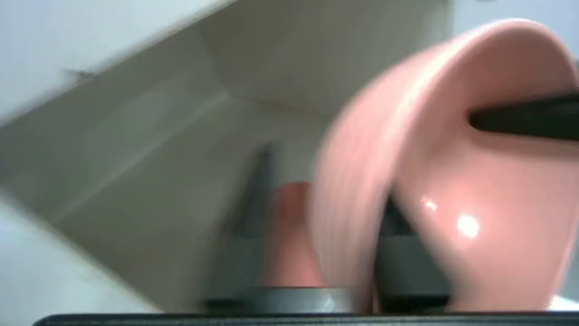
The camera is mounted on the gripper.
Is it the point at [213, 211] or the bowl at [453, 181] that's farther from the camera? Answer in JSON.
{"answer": "point at [213, 211]"}
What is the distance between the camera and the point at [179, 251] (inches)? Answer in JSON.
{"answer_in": 16.4}
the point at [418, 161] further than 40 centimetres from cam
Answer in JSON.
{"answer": false}
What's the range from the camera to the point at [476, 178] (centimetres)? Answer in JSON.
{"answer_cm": 15.4}
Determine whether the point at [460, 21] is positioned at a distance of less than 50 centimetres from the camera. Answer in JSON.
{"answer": true}
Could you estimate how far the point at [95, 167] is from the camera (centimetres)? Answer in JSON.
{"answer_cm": 53.9}
